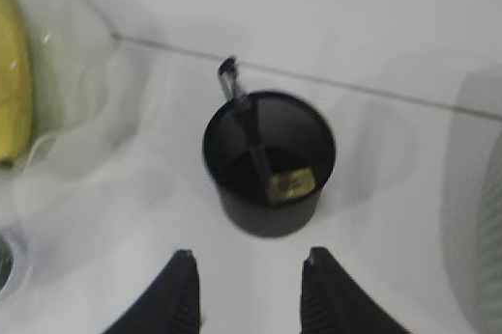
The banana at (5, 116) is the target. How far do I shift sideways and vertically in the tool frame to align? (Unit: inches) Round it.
To line the gripper up with the banana at (5, 116) in its own frame, it should move 7 in left and 2 in down.
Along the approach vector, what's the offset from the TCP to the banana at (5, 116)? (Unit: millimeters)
I'd say 267 mm.
